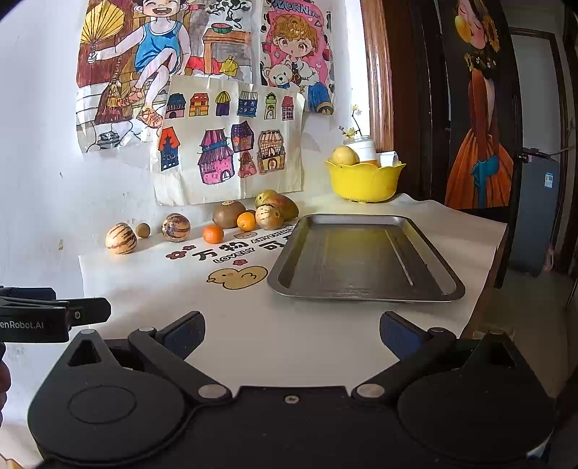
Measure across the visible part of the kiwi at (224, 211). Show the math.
Real size: about 4.5 cm
Endpoints: (215, 206), (237, 218)
Apparent size = sqrt((237 - 215)^2 + (218 - 206)^2) = 25 px
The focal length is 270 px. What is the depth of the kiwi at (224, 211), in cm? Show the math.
Distance from the camera = focal length * real size / apparent size = 270 * 4.5 / 25 = 48.6 cm
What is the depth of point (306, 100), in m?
0.62
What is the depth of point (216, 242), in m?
0.41
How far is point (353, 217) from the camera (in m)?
0.50
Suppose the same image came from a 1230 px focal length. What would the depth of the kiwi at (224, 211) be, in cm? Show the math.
Distance from the camera = focal length * real size / apparent size = 1230 * 4.5 / 25 = 221.4 cm
